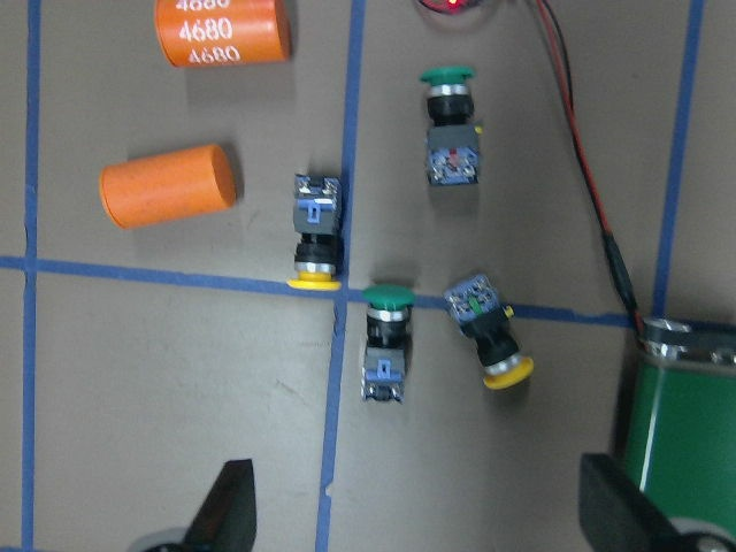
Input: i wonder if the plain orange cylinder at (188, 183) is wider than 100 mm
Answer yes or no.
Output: No
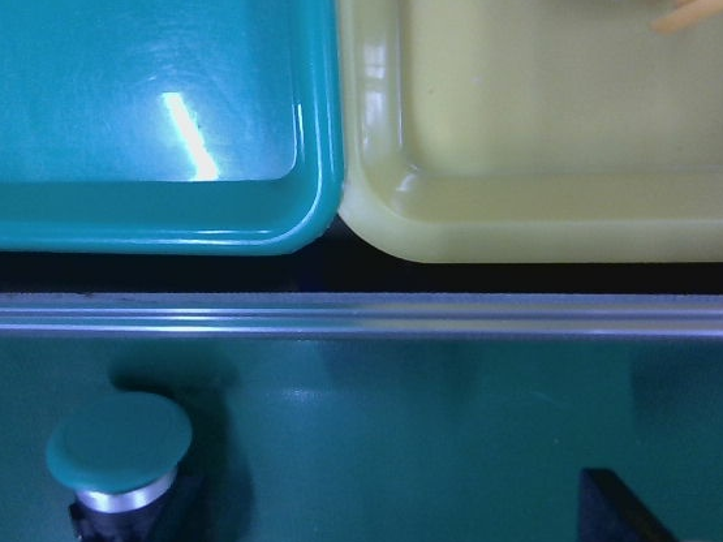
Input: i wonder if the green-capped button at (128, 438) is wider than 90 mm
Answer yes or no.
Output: No
